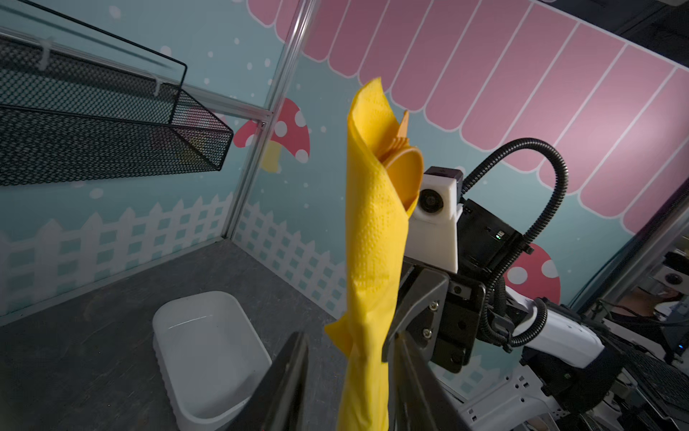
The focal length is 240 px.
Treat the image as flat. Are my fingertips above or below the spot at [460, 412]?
above
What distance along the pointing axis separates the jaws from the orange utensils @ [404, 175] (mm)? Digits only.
44
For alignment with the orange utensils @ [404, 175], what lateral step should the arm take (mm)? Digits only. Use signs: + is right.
27
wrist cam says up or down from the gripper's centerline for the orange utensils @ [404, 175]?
up
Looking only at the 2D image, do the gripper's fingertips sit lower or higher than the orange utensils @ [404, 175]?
lower
